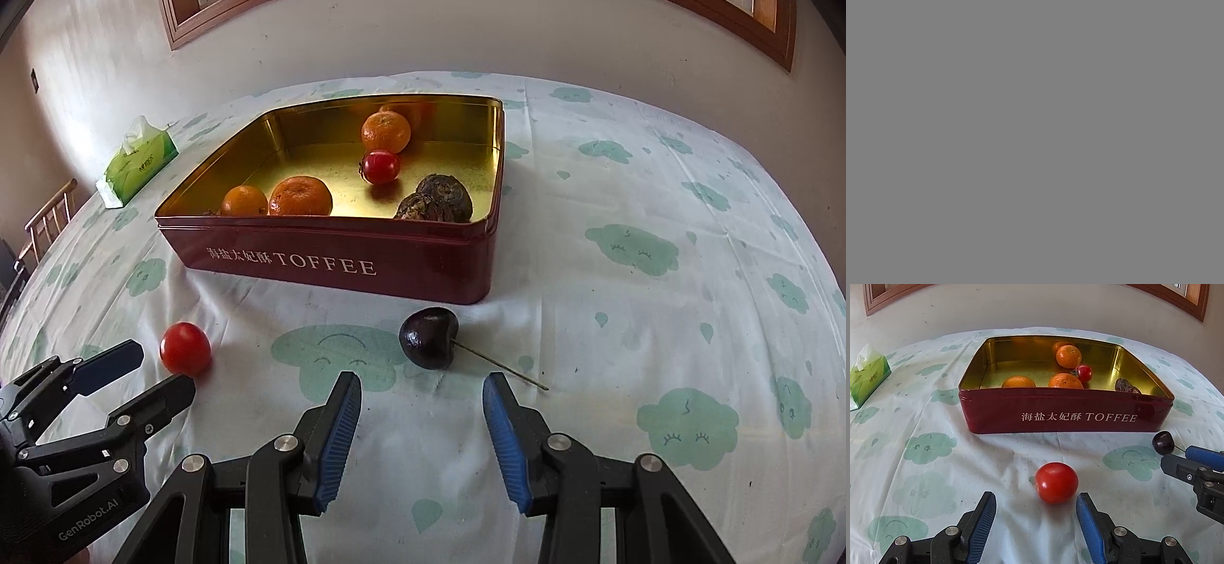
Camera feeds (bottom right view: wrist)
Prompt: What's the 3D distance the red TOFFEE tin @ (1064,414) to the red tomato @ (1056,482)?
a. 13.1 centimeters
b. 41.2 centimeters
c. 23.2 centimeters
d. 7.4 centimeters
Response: d. 7.4 centimeters

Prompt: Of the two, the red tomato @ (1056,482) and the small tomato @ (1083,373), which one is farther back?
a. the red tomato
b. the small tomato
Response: b. the small tomato

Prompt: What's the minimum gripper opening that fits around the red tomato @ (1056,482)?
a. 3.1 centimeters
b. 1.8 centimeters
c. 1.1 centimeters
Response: a. 3.1 centimeters

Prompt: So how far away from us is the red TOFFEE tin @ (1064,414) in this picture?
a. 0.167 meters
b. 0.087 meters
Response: a. 0.167 meters

